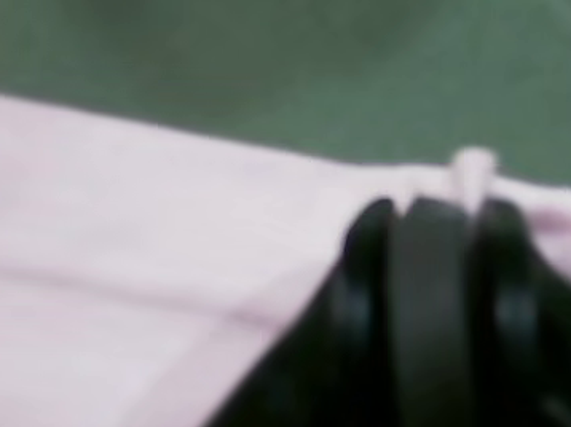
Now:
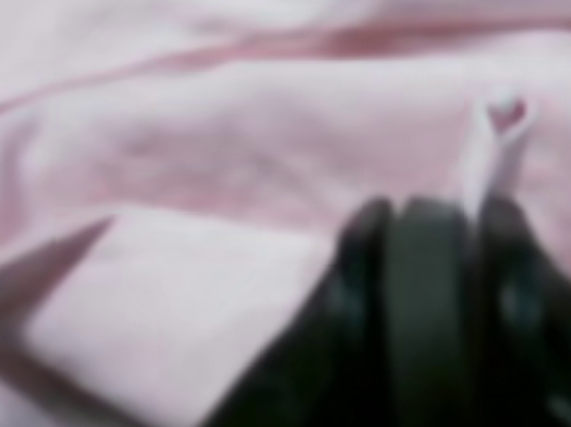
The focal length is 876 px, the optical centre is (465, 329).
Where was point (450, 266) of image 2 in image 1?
on the gripper
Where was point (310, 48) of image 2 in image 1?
out of view
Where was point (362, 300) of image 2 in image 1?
on the gripper
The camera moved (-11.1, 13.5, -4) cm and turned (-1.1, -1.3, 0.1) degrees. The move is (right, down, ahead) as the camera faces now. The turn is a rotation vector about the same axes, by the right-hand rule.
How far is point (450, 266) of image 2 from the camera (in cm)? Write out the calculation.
Match in image 1: it moves with the camera, so can't triangulate
Depth ≈ 9.7 cm
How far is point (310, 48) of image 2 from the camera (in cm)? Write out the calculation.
Match in image 1: out of view, so can't triangulate
Depth ≈ 15.2 cm
